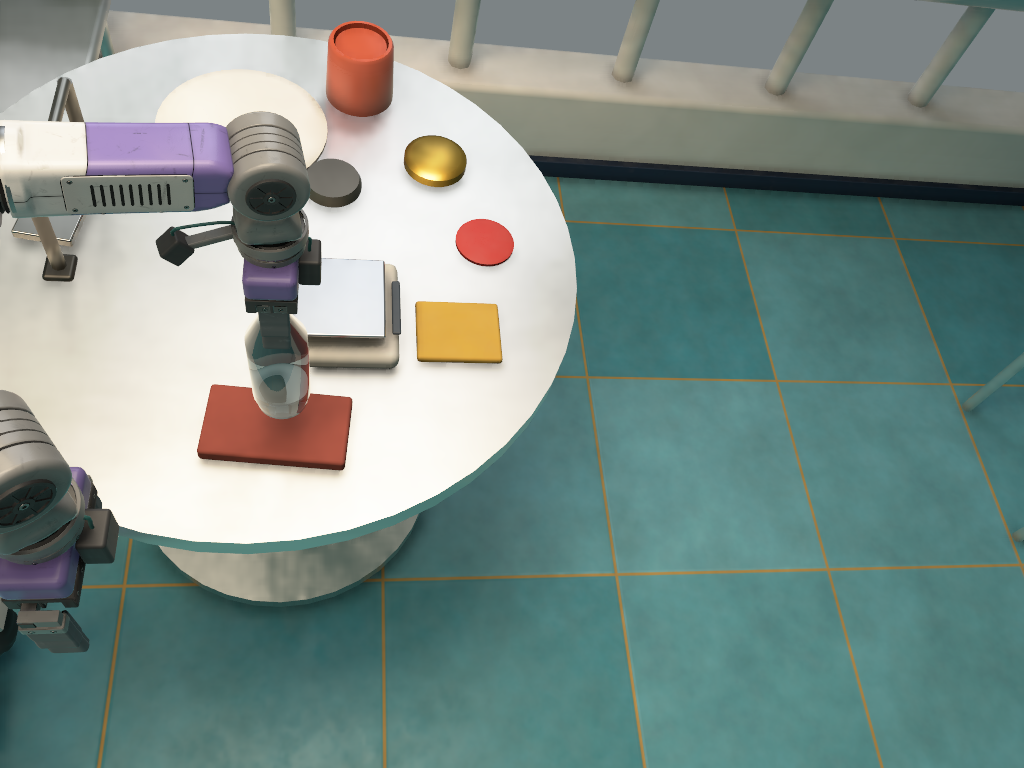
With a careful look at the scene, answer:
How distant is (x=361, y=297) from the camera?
3.993 ft

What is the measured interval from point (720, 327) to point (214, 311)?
58.01 inches

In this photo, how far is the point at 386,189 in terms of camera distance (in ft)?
4.59

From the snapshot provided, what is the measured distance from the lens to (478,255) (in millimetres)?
1353

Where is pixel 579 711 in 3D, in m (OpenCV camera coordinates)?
(0.134, 0.648, 1.780)

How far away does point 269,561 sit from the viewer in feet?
5.87

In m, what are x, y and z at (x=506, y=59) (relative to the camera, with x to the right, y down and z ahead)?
(-0.014, -0.842, 2.333)

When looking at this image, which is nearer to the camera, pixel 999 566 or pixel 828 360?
pixel 999 566

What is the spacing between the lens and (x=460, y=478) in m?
1.16

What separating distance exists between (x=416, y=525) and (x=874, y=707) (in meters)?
1.04

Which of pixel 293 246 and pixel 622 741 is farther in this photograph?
pixel 622 741

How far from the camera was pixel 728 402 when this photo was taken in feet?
7.33

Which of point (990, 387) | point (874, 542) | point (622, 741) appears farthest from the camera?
point (990, 387)

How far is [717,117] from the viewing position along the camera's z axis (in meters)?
2.42

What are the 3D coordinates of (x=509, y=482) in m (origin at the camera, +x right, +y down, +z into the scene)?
(-0.006, 0.221, 2.015)

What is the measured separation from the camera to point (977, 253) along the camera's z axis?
2.67m

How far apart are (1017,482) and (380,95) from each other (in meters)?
1.83

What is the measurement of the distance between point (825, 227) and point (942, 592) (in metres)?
1.09

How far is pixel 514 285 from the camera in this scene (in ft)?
4.41

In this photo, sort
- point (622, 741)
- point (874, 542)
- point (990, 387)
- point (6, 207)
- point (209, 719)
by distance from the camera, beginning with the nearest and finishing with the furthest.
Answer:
point (6, 207) < point (209, 719) < point (622, 741) < point (874, 542) < point (990, 387)

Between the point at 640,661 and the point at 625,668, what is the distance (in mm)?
37

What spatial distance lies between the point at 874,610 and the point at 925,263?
3.670 feet

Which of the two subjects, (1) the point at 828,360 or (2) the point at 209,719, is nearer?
(2) the point at 209,719
